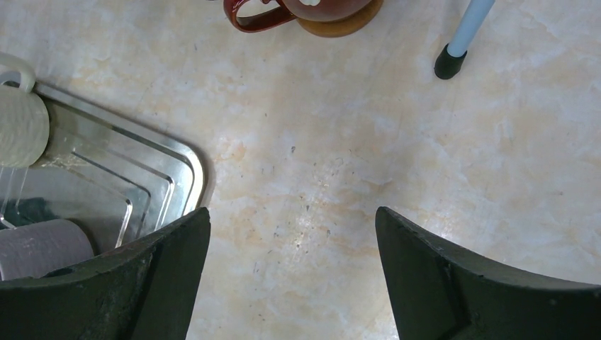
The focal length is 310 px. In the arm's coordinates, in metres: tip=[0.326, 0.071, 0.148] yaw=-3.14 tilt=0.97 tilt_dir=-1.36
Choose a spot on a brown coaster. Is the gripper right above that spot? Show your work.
Brown coaster: at (336, 28)
Where the gripper would land: (337, 205)
Offset right in the image ≈ 0.003 m
Offset up in the image ≈ 0.157 m
Image right, in the arm's axes = (cos(yaw), sin(yaw)) = (cos(-3.14), sin(-3.14)) = (-1.000, -0.002)
Image up, in the arm's axes = (-sin(yaw), cos(yaw)) = (0.002, -1.000)
Move = offset right × image right + offset up × image up = 0.003 × (-1.000, -0.002) + 0.157 × (0.002, -1.000) = (-0.003, -0.157) m
Target = tip + move = (0.326, 0.071) + (-0.003, -0.157) = (0.323, -0.086) m
Length of the move = √((-0.003)² + (-0.157)²) = 0.157 m
Lined up (within 0.02 m)? 0.157 ≥ 0.02, so no
